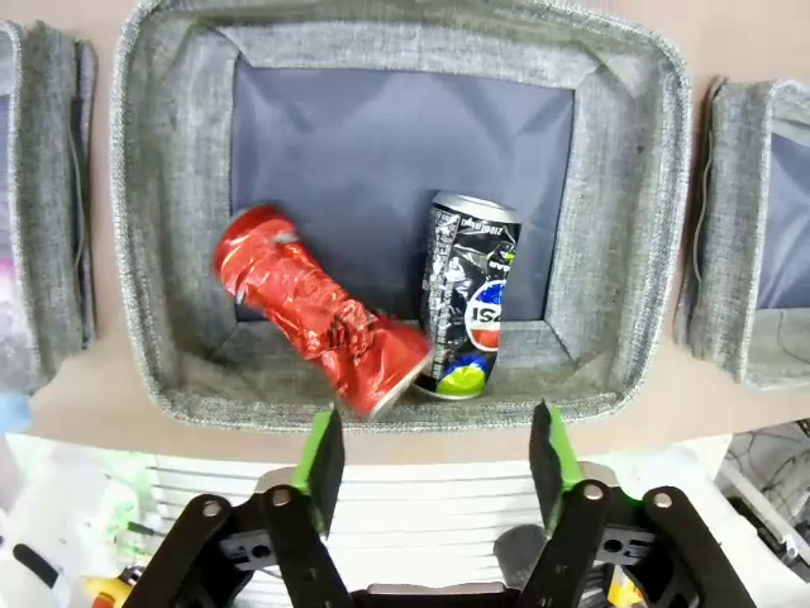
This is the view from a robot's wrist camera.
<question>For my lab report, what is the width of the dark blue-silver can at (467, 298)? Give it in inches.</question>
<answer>About 1.8 in</answer>
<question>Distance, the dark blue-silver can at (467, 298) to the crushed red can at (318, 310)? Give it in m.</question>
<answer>About 0.080 m</answer>
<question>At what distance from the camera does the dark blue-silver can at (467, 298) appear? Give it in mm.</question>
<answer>About 245 mm</answer>
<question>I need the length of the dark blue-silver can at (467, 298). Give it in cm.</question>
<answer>About 11.3 cm</answer>
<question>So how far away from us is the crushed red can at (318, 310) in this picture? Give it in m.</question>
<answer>About 0.240 m</answer>
